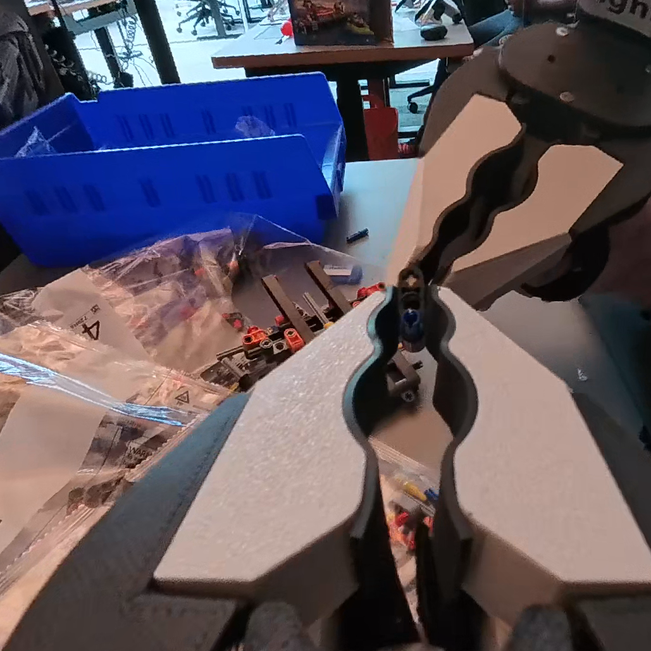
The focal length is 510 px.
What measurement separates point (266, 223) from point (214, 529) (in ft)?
1.064

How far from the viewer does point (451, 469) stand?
0.075m

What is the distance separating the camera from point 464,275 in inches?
6.09

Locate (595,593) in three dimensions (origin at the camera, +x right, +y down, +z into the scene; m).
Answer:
(0.033, 0.033, 0.056)

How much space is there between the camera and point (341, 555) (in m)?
0.068

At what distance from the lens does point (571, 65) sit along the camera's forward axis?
7.51 inches

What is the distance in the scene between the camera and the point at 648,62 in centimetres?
18.8

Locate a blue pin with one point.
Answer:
(411, 324)

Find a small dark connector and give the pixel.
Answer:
[410,277]

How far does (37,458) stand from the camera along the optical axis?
27.6 cm

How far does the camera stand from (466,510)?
6.9 centimetres

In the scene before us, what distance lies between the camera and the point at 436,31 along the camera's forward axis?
148.6 cm

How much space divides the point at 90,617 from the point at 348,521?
32 millimetres

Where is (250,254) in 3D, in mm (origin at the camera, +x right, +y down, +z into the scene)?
(-48, -51, 388)
